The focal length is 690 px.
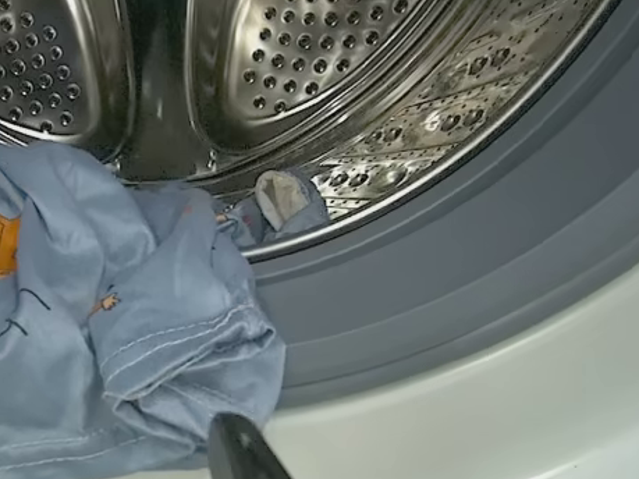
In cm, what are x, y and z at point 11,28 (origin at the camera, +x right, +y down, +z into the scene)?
(-19.8, -14.2, 43.0)

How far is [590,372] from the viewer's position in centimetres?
23.8

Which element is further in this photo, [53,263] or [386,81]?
[386,81]

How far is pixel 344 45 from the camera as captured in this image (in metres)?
0.509

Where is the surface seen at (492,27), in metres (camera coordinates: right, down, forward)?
(0.097, -0.126, 0.479)

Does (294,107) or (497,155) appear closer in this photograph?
(497,155)

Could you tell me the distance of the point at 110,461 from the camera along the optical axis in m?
0.183

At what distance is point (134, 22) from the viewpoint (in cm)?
45.1

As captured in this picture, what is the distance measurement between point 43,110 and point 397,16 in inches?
9.64

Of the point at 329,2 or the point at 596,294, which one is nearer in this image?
the point at 596,294

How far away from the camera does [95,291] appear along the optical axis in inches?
8.02

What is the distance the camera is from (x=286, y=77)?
0.506 meters

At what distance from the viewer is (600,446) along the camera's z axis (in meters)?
0.248

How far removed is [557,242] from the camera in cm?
21.1

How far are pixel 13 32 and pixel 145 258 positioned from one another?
0.301 meters

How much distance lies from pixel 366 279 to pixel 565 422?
0.257 ft

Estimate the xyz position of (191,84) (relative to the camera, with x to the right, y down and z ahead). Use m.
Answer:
(-0.087, -0.107, 0.481)

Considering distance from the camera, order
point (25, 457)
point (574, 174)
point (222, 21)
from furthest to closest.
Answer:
point (222, 21), point (574, 174), point (25, 457)

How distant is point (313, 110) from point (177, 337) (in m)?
0.352

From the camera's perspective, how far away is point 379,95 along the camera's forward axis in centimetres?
51.4

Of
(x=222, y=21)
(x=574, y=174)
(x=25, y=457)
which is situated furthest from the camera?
(x=222, y=21)

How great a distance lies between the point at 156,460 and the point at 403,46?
1.275 ft

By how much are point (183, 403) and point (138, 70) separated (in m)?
0.330
